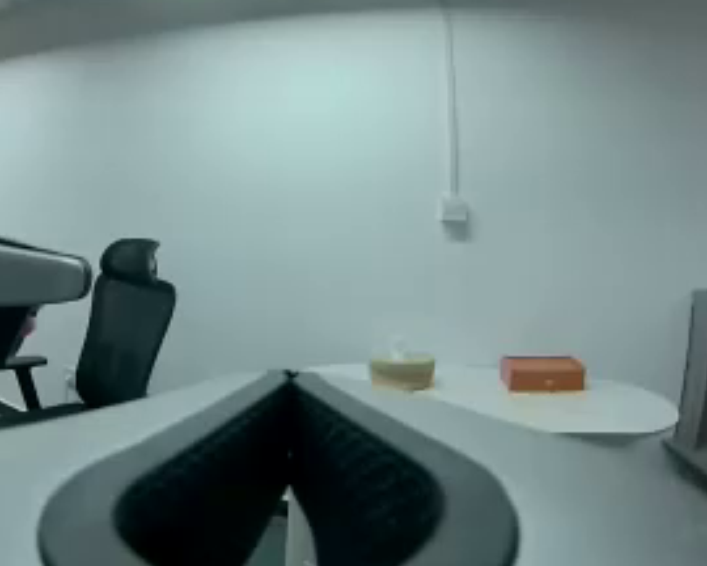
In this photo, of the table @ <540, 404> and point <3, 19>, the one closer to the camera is the table @ <540, 404>.
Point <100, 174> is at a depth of 1.65 meters.
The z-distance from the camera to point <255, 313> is 1.62 meters.
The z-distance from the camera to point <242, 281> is 1.62 meters.
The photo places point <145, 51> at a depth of 1.56 meters.
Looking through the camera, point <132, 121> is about 1.61 meters away.
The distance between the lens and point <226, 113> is 1.55 meters.
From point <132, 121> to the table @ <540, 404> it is 2.02 meters.
